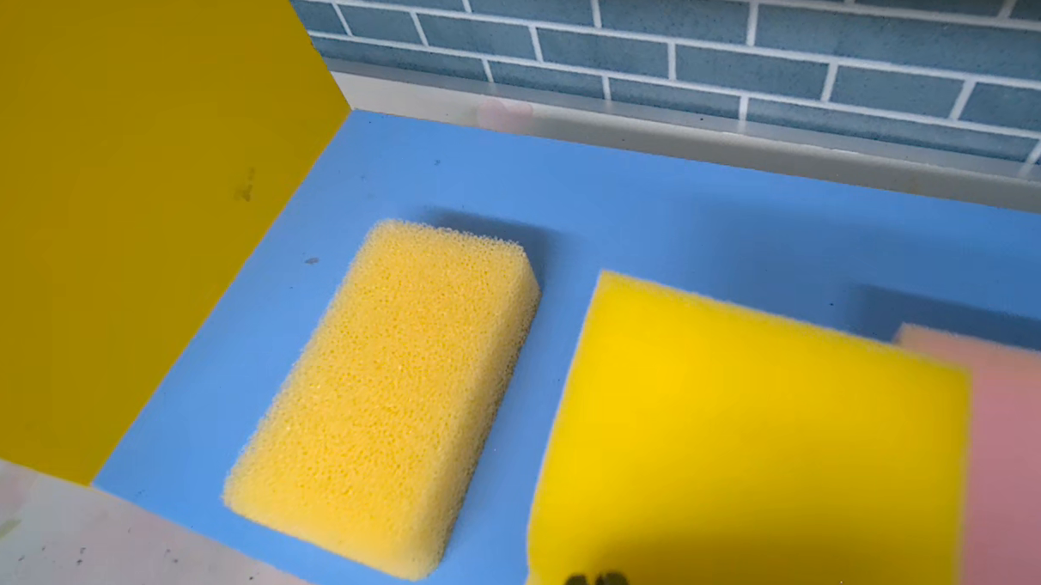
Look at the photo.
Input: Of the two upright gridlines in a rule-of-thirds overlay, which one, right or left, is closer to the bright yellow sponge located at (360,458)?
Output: left
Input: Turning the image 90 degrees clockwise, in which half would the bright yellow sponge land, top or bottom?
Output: top
